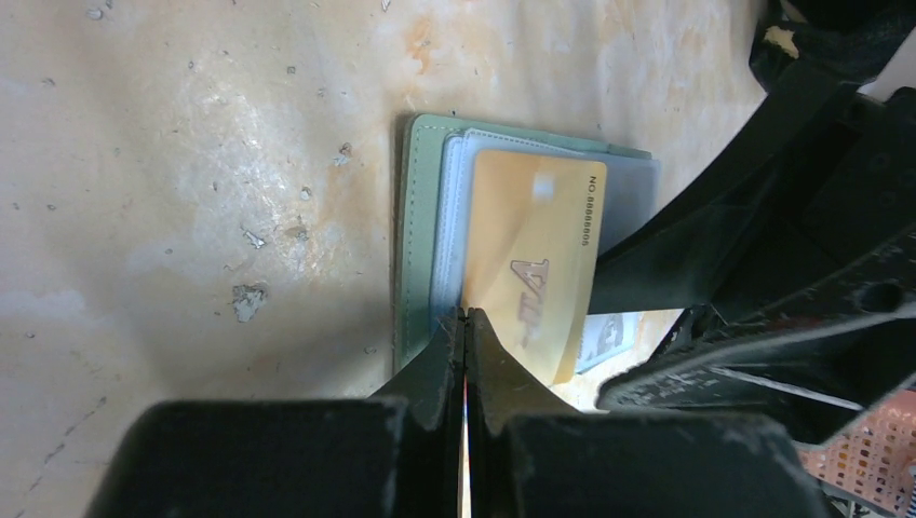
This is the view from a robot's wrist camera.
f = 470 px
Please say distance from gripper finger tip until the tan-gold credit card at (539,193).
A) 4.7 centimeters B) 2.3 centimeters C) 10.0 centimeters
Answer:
A
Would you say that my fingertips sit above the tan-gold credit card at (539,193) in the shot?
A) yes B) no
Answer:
B
